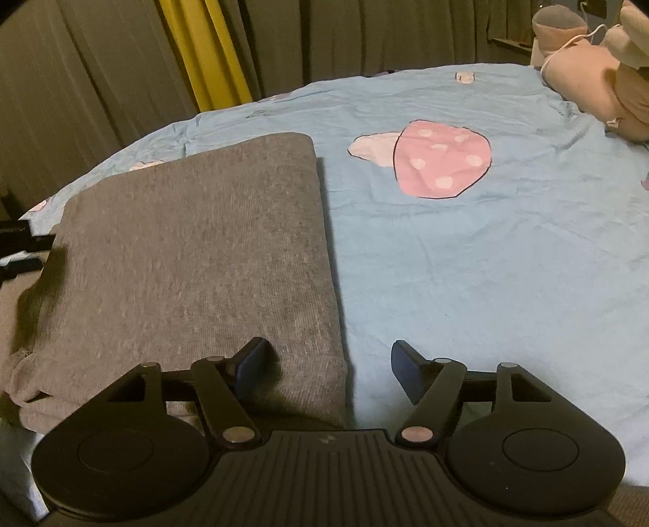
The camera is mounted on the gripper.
Compute the depth of the surface at (395, 284) in camera coordinates. Answer in a sentence. Answer: Relative to the camera, the surface at (395, 284) sits at a depth of 20.0 cm.
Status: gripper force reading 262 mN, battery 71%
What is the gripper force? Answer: 262 mN
The sheet at (467, 264) is how far from the camera? Answer in a sentence. Answer: The depth of the sheet at (467, 264) is 19.9 cm.
Let me check the distance from the surface at (419, 258) to the sheet at (467, 264). Answer in a sentence. Answer: The sheet at (467, 264) lies at a distance from the surface at (419, 258) of about 3.6 cm.
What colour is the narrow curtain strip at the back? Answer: Yellow
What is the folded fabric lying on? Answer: A bed sheet
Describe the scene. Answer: A folded grey-brown knitted item lies on a light blue sheet printed with pink, white-spotted mushrooms. A pinkish plush toy sits at the upper right, with brown and yellow curtains behind. Black gripper parts show along the bottom and left edges.
